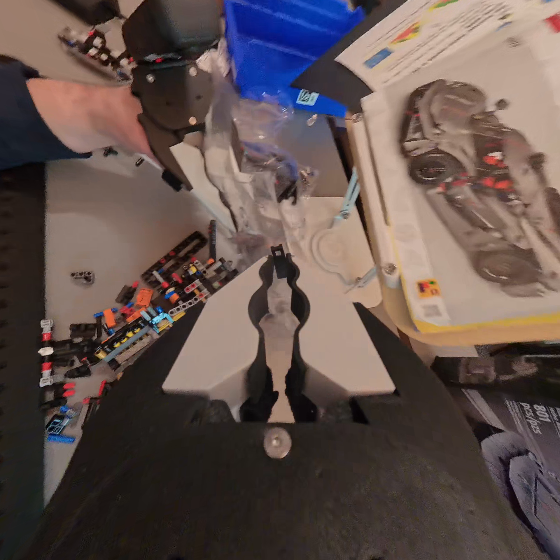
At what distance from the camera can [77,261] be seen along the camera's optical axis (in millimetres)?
302

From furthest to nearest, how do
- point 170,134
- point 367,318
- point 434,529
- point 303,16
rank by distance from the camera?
point 303,16, point 170,134, point 367,318, point 434,529

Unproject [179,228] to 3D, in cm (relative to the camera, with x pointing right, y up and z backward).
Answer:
(-15.3, 7.9, -35.7)

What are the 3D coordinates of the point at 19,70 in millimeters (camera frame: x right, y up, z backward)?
(-256, 206, -231)

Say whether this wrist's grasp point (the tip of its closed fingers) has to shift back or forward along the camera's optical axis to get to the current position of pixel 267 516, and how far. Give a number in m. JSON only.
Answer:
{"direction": "back", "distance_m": 0.112}

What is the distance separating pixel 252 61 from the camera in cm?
40.2

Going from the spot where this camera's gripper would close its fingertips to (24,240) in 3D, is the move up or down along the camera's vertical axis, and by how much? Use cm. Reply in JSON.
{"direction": "up", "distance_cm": 3.2}

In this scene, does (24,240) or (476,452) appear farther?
(24,240)

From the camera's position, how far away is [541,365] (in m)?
0.292

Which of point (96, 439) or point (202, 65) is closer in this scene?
point (96, 439)

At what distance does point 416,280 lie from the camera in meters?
0.221

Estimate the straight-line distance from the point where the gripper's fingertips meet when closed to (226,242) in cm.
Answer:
24.2

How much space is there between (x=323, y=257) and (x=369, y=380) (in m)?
0.357

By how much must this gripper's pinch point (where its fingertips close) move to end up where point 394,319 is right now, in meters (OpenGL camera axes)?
(0.116, -0.055, -0.086)

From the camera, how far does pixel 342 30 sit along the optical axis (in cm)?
54.8

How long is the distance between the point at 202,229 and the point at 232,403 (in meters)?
0.338

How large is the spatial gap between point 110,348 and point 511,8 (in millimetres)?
557

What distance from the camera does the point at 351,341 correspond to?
0.078m

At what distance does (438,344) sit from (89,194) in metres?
0.466

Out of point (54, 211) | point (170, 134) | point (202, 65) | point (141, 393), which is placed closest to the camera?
point (141, 393)

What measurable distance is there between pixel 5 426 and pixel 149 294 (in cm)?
17.4

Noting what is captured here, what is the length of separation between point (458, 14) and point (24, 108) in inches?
19.00

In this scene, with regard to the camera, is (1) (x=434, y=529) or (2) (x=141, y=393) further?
(2) (x=141, y=393)

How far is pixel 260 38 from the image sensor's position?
21.03 inches

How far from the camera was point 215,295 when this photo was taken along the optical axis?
9.8cm

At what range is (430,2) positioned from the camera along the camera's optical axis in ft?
0.990

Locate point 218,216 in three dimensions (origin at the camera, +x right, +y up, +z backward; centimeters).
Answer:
(-6.8, 7.1, -26.2)
